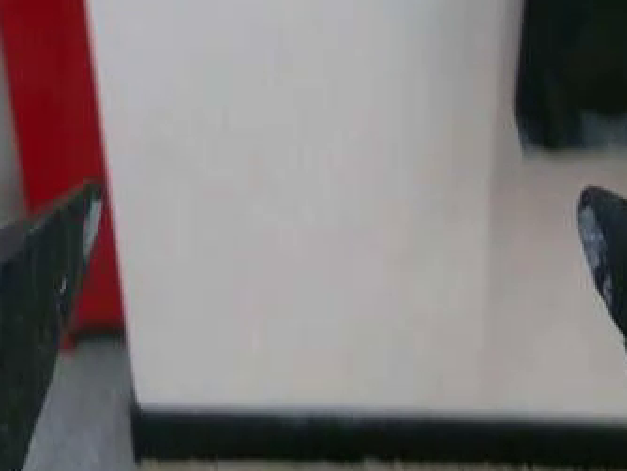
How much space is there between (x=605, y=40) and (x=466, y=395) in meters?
0.318

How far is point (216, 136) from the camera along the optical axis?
569 mm

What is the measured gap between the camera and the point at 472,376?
654 millimetres

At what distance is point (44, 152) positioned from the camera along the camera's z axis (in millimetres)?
726

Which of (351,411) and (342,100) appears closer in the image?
(342,100)

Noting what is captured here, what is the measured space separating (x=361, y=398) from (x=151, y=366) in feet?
0.759

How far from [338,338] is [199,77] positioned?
9.78 inches

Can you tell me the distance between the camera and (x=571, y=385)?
65.3 centimetres

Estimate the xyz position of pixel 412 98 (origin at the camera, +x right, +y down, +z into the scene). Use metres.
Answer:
(0.089, -0.094, 0.548)

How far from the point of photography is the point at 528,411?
0.668m

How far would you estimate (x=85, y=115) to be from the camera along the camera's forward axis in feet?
2.317

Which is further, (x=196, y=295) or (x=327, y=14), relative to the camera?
(x=196, y=295)

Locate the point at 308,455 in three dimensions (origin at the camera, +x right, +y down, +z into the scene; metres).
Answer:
(-0.005, 0.183, 0.688)

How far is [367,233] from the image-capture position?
1.965 feet

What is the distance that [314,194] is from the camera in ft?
1.922

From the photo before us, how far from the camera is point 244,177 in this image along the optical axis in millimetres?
582

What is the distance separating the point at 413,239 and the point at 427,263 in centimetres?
2.5

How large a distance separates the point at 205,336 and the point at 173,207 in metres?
0.116

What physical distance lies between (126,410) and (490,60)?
0.529 meters

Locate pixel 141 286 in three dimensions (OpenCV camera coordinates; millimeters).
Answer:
(-179, 39, 630)

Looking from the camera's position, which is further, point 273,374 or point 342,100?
point 273,374
